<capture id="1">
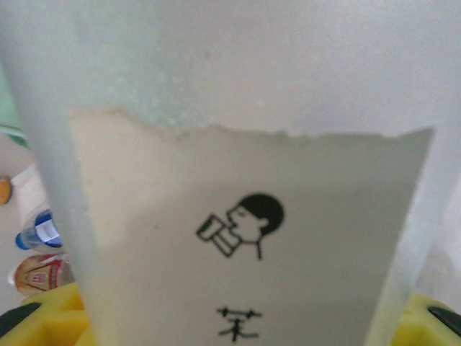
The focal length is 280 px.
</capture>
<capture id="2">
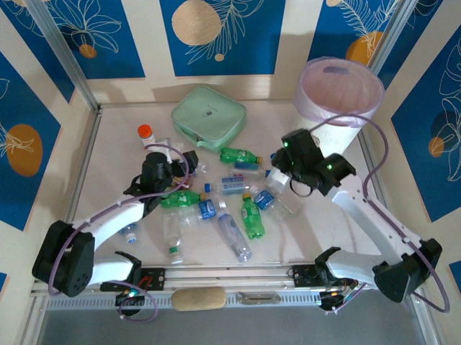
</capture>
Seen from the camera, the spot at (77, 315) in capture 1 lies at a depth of 0.059 meters.
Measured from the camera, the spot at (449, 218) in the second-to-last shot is 0.246 meters away.
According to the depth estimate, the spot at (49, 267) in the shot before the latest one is 0.362 meters from the camera.
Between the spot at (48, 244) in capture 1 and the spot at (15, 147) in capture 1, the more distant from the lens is the spot at (15, 147) in capture 1.
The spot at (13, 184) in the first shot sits 0.497 meters from the camera.
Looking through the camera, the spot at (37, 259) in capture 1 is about 0.385 meters away.
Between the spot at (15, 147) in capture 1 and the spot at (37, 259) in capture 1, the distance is 0.243 meters.
